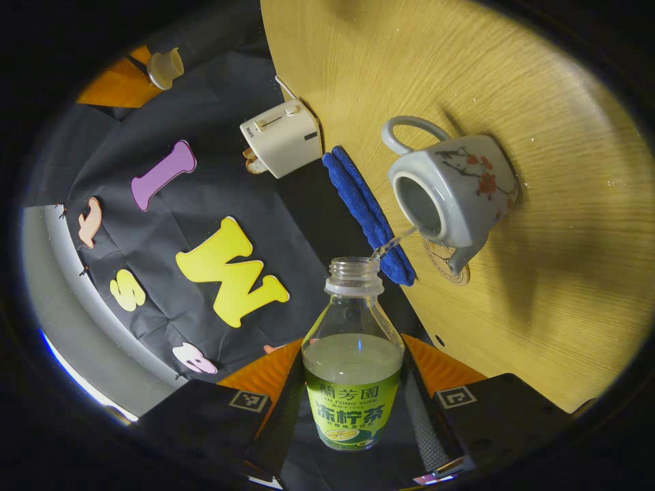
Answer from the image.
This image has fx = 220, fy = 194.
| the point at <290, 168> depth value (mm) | 533 |
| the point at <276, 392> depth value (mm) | 70 |
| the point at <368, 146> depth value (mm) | 261 |
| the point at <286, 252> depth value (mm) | 634 |
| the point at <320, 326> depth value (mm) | 109 |
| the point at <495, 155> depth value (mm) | 81 |
